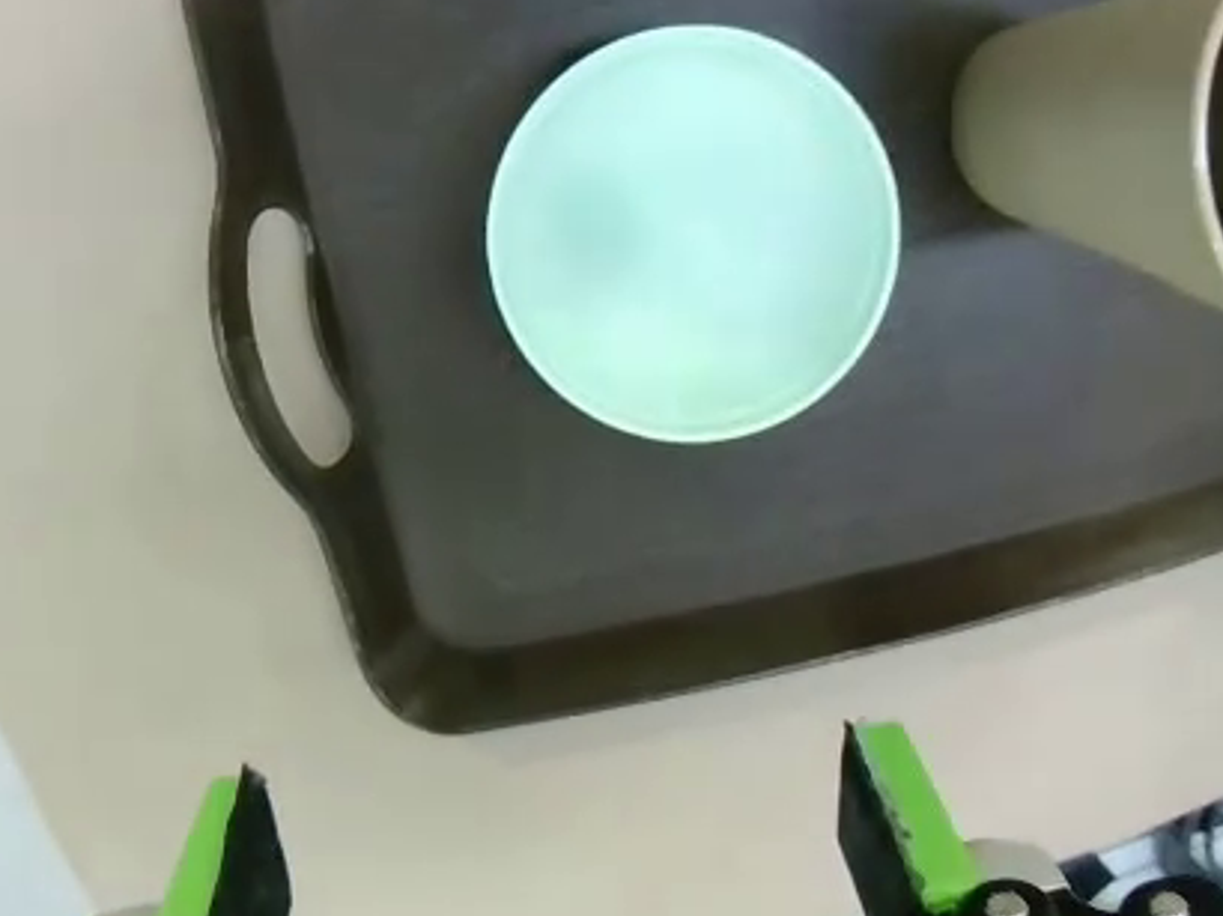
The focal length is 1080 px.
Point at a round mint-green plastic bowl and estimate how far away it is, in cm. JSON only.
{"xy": [696, 201], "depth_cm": 32.6}
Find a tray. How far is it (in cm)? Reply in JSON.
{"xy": [1048, 431], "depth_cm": 35.5}
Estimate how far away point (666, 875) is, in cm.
40.6
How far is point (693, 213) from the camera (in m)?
0.328
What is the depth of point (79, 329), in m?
0.355
